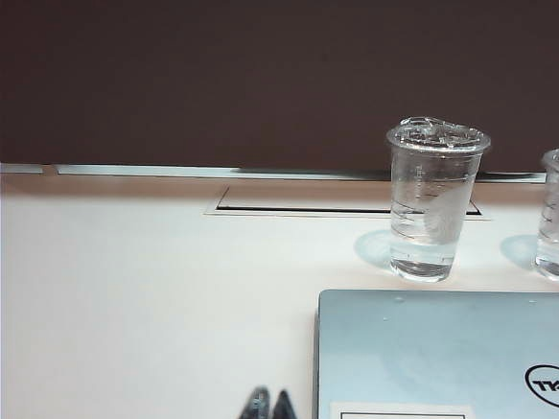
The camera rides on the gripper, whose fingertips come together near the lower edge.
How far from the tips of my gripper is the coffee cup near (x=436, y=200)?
34.2 centimetres from the fingertips.
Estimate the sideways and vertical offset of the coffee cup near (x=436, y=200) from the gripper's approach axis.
Move 12.0 centimetres to the right and 9.3 centimetres down.
